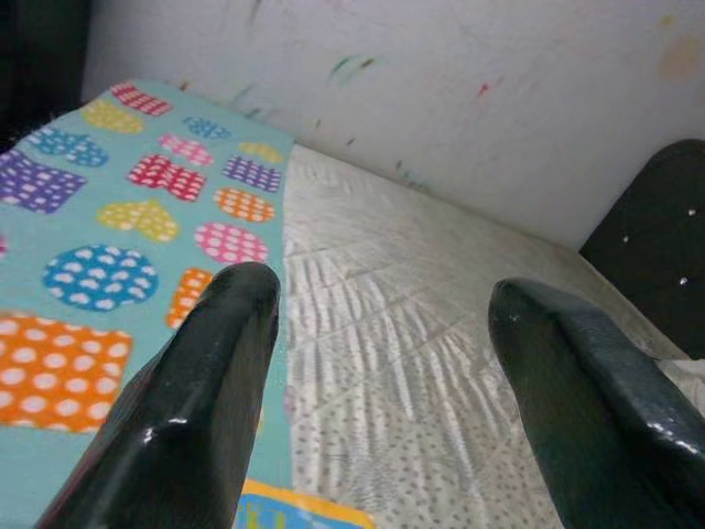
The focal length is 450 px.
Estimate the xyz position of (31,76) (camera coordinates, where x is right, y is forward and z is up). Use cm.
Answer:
(-74.9, 102.2, 42.7)

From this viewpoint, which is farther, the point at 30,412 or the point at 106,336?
the point at 106,336

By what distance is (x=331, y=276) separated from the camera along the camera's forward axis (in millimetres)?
837

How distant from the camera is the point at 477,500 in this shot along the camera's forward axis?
54.4 centimetres

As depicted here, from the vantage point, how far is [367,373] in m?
0.654

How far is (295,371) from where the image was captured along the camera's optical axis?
23.39 inches

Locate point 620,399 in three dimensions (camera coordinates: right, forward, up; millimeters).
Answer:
(36, 61, -19)

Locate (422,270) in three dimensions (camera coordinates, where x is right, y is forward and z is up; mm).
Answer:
(145, 1029, -16)

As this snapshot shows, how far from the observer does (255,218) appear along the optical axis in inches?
35.10

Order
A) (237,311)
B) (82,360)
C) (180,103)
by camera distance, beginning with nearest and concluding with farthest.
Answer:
(237,311) < (82,360) < (180,103)

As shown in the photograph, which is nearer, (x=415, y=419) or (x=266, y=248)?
(x=415, y=419)

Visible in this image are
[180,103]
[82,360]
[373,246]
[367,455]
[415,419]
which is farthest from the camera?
[180,103]

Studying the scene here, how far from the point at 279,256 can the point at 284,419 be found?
0.358 m

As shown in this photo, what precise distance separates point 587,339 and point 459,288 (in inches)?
38.84

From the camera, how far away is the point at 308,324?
0.689 meters

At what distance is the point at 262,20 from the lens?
1262 mm

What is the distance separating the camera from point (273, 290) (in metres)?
0.097

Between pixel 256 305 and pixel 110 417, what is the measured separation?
29 mm

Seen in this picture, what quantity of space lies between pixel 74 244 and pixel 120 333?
0.592ft

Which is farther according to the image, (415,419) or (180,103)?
(180,103)

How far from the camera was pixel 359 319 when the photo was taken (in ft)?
2.491

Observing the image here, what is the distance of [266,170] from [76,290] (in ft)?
2.067

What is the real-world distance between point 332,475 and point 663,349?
1.226 m
